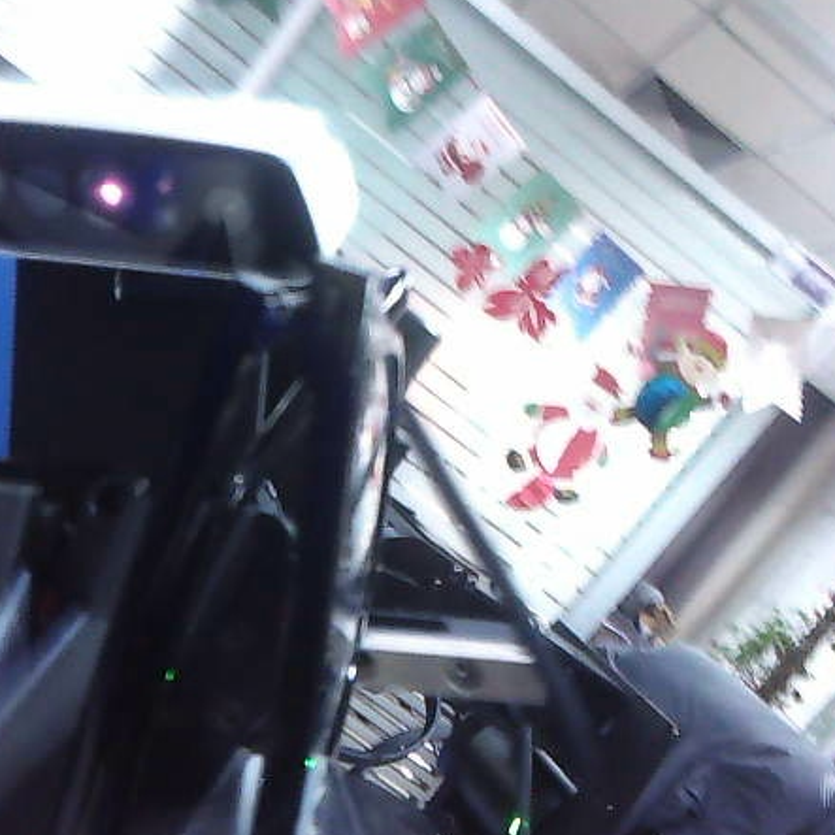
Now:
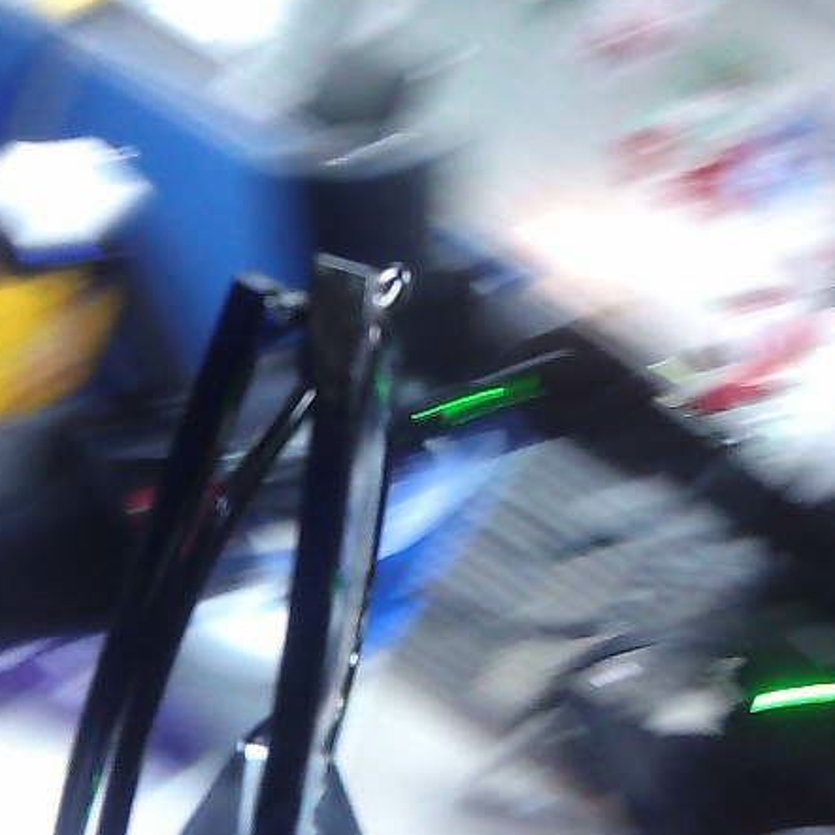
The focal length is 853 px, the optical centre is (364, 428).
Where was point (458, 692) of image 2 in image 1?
hidden
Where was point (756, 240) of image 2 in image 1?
[534, 362]
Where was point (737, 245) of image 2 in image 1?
[518, 366]
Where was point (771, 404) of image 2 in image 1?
[542, 512]
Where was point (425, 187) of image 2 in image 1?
moved
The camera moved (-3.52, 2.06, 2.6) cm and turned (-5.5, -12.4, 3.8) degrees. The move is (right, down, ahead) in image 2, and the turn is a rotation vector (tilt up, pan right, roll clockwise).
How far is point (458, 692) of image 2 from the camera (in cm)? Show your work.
Same point in image 1: hidden, so can't triangulate
Estimated depth ≈ 187.2 cm
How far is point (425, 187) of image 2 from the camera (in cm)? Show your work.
Same point in image 1: it moved, so can't triangulate
Estimated depth ≈ 26.9 cm
